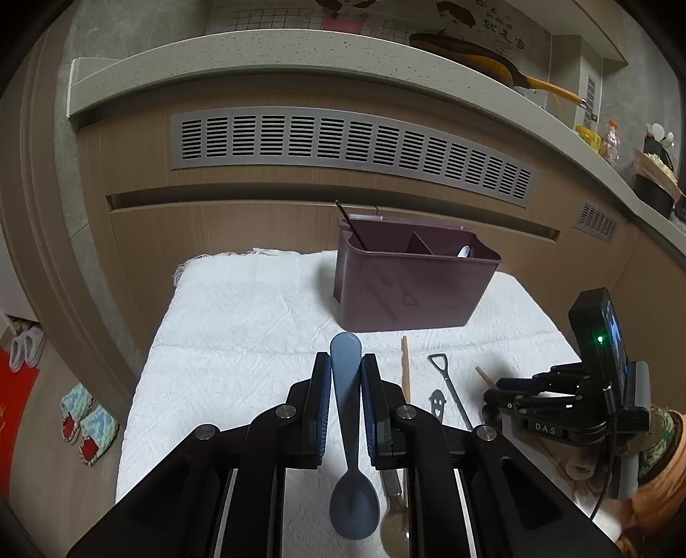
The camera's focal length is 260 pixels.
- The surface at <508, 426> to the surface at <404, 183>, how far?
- around 33.7 centimetres
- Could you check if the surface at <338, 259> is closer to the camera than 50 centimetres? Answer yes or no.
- yes
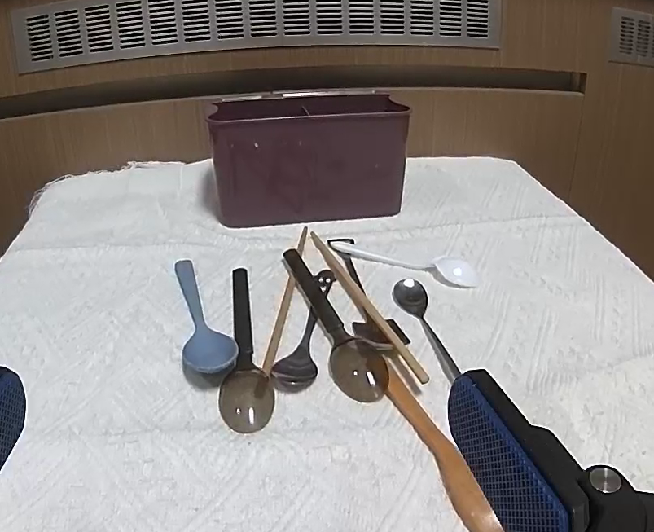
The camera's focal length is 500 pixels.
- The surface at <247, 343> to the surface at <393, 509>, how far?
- around 15.1 centimetres
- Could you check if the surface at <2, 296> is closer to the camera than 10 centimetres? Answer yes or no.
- no
